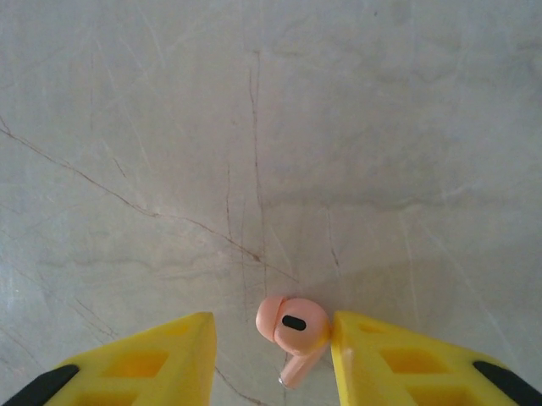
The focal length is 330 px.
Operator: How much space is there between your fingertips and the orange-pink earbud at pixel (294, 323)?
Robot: 7 millimetres
